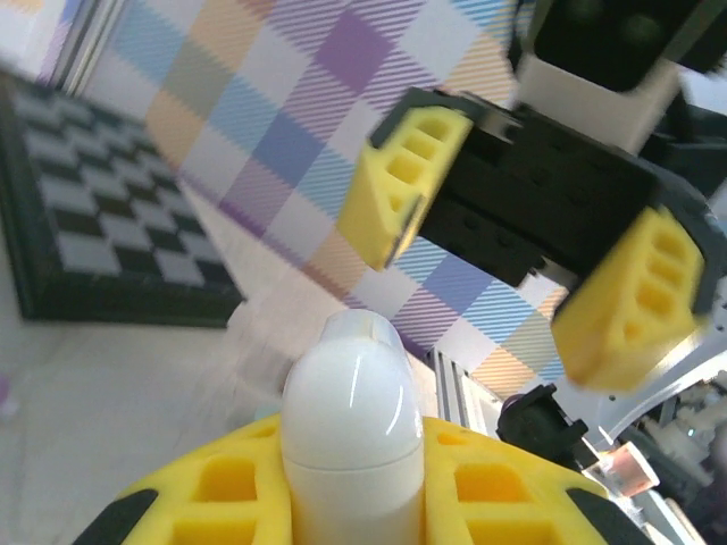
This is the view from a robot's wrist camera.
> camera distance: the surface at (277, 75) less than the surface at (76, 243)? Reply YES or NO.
NO
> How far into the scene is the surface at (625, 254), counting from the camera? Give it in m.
0.143
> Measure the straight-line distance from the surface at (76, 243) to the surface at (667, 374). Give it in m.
0.521
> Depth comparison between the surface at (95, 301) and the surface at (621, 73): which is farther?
surface at (95, 301)
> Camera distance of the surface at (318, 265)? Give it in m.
0.764
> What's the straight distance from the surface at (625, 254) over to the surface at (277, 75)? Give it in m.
0.645
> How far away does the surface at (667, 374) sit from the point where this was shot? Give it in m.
0.402
